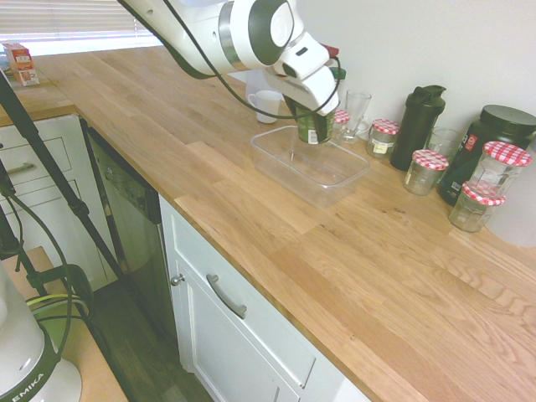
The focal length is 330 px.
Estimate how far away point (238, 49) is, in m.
0.443
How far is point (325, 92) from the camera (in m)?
0.543
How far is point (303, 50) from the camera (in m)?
0.526
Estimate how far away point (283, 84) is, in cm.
63.5
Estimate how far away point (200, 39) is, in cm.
46.1
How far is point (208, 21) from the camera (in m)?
0.449
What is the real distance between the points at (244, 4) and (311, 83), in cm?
16.1
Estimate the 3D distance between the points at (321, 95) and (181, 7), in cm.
24.5
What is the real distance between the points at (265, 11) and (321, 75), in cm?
14.9
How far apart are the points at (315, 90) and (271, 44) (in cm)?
12.4
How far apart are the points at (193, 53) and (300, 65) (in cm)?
16.6
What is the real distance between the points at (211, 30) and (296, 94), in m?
0.215
